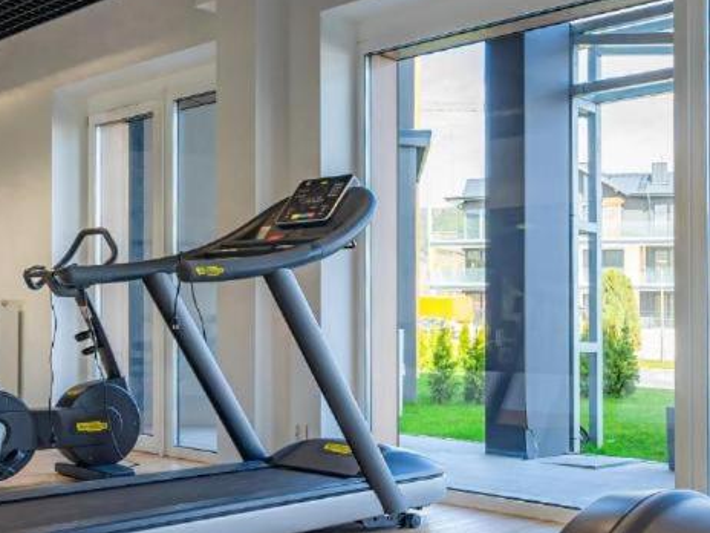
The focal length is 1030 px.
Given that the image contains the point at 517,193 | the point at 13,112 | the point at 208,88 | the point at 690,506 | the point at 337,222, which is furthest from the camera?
the point at 13,112

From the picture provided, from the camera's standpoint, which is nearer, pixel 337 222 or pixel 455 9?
pixel 337 222

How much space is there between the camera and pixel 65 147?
7.12 meters

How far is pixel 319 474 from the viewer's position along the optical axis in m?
4.06

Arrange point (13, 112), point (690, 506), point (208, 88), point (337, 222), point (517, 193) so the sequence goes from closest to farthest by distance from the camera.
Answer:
point (690, 506), point (337, 222), point (517, 193), point (208, 88), point (13, 112)

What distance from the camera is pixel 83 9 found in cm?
674

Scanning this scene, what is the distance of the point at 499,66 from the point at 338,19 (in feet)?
3.00

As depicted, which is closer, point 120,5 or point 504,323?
point 504,323

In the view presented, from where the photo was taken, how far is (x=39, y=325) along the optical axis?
716cm

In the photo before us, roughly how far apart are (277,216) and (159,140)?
2867 mm

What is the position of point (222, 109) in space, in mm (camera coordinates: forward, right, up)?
(5438, -674, 808)

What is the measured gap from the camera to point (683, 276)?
3762 mm

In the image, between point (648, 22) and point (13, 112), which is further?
point (13, 112)

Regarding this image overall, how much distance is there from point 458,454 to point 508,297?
832mm

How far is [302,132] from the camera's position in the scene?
5.22 meters

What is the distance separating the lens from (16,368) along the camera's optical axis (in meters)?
7.32

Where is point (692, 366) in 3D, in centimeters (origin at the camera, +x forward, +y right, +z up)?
(369, 125, -37)

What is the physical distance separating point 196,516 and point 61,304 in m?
4.02

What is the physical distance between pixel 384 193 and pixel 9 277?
11.2 ft

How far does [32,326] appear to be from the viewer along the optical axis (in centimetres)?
722

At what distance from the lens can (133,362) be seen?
6.85m

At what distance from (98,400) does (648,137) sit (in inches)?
115

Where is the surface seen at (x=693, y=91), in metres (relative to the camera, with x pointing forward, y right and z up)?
(3.73, 1.26, 0.65)
